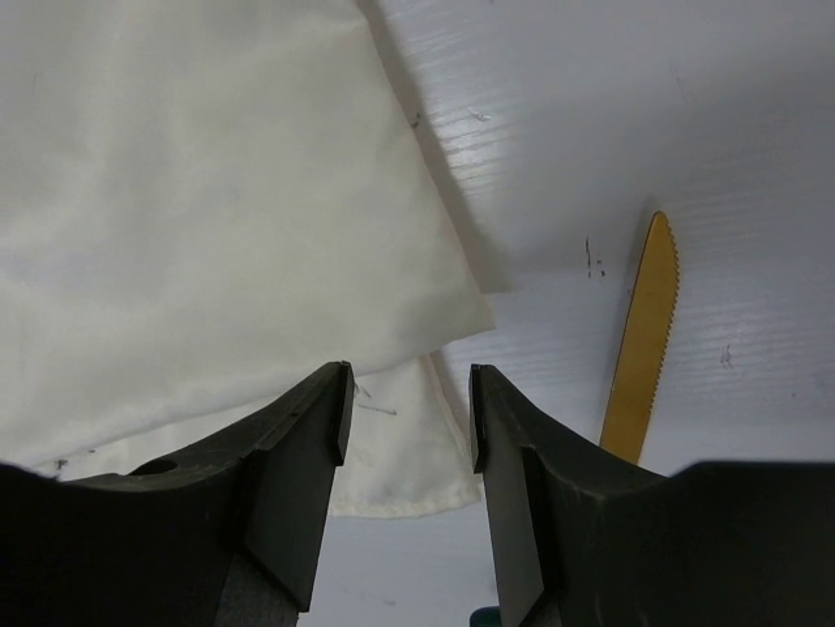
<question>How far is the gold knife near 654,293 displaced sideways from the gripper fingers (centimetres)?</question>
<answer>Roughly 7.7 cm to the right for the gold knife near 654,293.</answer>
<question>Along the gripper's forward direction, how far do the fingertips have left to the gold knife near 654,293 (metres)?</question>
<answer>Something like 0.027 m.</answer>
